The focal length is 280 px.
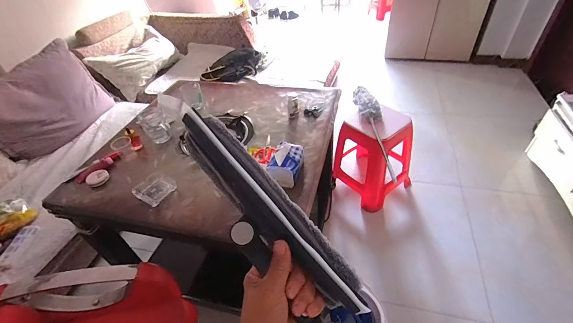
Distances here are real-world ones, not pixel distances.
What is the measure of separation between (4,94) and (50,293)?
1287 mm

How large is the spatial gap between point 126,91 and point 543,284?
283.3cm

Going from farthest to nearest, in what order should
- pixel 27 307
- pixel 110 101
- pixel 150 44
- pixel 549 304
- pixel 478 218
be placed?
pixel 150 44 → pixel 110 101 → pixel 478 218 → pixel 549 304 → pixel 27 307

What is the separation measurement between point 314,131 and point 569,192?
1.426 m

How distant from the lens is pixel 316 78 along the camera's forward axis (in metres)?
2.162

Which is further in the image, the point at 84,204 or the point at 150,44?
the point at 150,44

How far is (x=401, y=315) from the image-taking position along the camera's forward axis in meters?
1.216

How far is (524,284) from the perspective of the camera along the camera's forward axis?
1.362 meters

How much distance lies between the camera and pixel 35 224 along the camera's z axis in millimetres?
1302

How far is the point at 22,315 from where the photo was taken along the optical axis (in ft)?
2.941

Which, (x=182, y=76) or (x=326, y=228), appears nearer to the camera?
(x=326, y=228)

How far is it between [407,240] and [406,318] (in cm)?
39.8

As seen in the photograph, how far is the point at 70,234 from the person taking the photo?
51.44 inches

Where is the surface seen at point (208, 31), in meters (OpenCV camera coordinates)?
(-0.699, -1.170, 2.557)

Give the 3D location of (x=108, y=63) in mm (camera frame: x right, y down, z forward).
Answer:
(-1293, -711, 2070)

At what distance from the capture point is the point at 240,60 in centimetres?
227.6

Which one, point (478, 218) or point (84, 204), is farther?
point (478, 218)

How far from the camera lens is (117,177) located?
3.405 ft

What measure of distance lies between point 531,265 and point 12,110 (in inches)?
111.23

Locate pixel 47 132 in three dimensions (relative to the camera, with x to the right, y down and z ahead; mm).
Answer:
(-1464, -179, 1745)

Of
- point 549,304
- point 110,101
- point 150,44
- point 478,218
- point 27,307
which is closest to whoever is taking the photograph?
point 27,307

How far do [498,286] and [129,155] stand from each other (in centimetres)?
184.6

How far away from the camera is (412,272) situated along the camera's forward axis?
1391 millimetres
